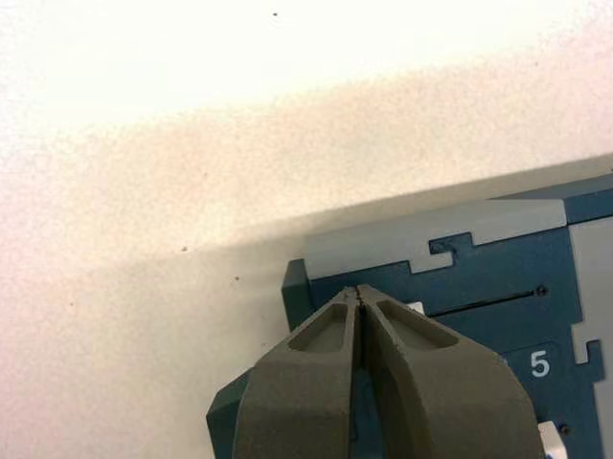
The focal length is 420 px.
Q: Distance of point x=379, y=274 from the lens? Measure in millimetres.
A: 150 mm.
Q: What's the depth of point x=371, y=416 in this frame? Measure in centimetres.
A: 15.2 cm.
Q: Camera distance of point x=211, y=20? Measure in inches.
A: 9.1 in.
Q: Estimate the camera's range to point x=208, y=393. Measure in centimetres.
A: 24.4 cm.
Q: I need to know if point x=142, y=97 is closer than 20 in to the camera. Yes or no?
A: Yes.
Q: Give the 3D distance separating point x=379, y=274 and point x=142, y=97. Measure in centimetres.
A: 17.0 cm.
